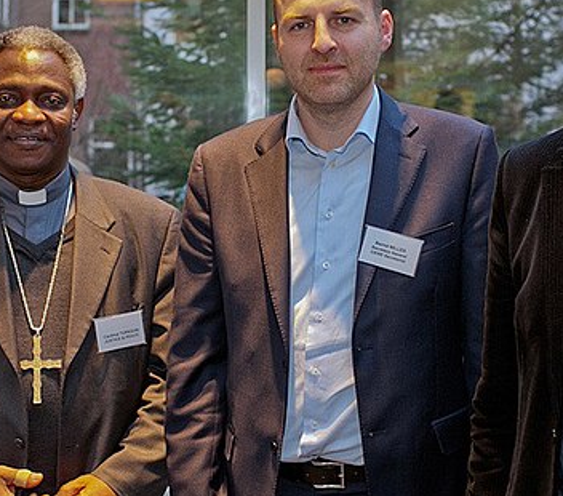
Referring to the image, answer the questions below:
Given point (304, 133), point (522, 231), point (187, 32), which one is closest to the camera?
point (522, 231)

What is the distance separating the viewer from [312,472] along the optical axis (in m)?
2.17

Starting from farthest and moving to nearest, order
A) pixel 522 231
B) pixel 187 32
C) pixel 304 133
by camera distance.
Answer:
pixel 187 32, pixel 304 133, pixel 522 231

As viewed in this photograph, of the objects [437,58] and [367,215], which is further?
[437,58]

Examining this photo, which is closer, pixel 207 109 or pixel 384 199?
pixel 384 199

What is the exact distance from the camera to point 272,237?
222 centimetres

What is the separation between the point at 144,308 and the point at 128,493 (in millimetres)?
372

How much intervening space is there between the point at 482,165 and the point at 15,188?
946mm

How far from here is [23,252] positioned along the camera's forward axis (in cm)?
248

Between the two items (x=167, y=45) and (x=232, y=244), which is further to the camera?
(x=167, y=45)

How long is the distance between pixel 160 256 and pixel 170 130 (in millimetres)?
2257

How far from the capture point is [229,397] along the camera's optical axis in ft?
7.40

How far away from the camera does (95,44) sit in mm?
4767

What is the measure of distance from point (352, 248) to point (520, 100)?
273cm

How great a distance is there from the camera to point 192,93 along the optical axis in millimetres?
4741

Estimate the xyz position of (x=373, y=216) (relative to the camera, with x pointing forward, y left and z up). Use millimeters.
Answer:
(2183, -164, 56)

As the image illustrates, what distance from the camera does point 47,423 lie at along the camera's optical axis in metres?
2.40

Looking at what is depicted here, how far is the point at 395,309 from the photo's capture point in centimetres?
215

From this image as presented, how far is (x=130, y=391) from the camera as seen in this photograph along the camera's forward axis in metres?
2.46

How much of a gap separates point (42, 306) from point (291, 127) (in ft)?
2.00

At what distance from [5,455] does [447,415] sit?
2.83 feet

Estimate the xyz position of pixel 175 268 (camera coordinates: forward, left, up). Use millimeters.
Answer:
(2436, 209, -40)

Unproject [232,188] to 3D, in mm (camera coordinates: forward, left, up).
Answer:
(2299, 90, 111)
